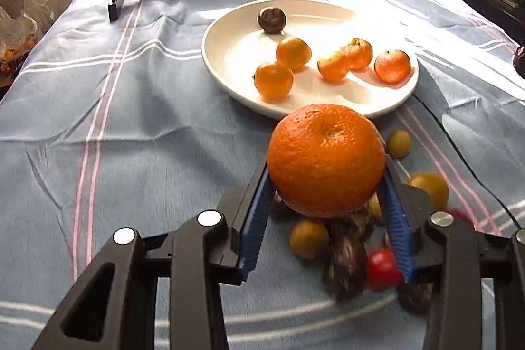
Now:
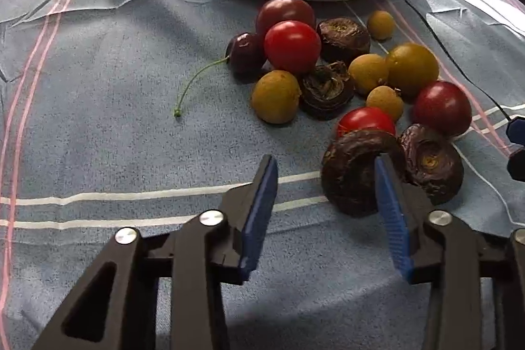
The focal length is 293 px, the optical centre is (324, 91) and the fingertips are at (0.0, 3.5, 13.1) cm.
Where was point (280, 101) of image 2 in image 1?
[313, 246]
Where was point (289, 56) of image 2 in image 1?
[319, 211]
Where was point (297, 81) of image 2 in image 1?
[326, 230]
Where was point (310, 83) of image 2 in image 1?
[337, 228]
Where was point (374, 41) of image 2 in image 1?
[393, 160]
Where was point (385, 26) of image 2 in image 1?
[403, 147]
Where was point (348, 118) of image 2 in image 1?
[369, 260]
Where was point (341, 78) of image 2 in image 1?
[363, 219]
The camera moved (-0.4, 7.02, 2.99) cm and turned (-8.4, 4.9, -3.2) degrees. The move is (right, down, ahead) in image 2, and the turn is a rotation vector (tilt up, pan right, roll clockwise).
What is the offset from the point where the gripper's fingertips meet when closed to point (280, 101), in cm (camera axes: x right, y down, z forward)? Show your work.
Same point in image 1: (313, 246)
Lens distortion: too large to triangulate
Estimated depth: about 15.3 cm
Right of the camera = (x - centre x) * depth / focal length = (280 - 324) * 15.3 / 293 = -2.3 cm
Down from the camera = (y - centre y) * depth / focal length = (101 - 91) * 15.3 / 293 = 0.5 cm
From the fingertips = (right, down, depth) - fingertips = (-2.3, 0.5, 15.3) - (0.0, 3.5, 13.1) = (-2.3, -3.0, 2.2) cm
If I closed now, would that point be between the fingertips? no
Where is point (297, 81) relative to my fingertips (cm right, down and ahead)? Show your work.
Same point in image 1: (326, 230)
Lens distortion: too large to triangulate
Estimated depth: about 16.0 cm
Right of the camera = (x - centre x) * depth / focal length = (297 - 324) * 16.0 / 293 = -1.5 cm
Down from the camera = (y - centre y) * depth / focal length = (81 - 91) * 16.0 / 293 = -0.5 cm
From the fingertips = (right, down, depth) - fingertips = (-1.5, -0.5, 16.0) - (0.0, 3.5, 13.1) = (-1.5, -4.0, 2.9) cm
If I closed now, would that point be between the fingertips? no
